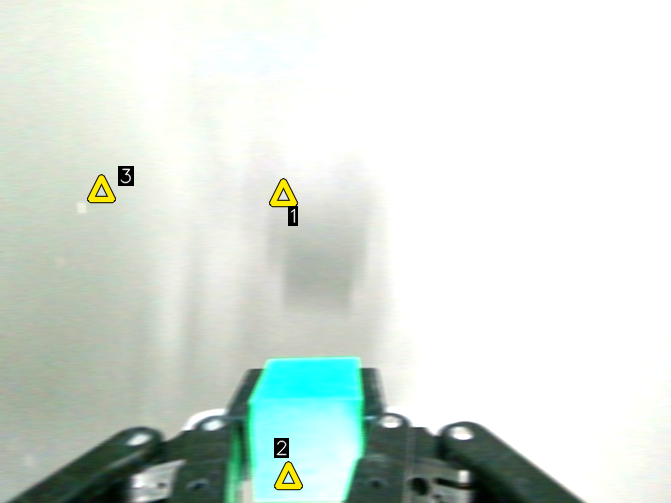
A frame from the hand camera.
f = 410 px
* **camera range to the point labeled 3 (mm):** 221
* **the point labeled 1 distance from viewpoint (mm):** 209
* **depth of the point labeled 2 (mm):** 121
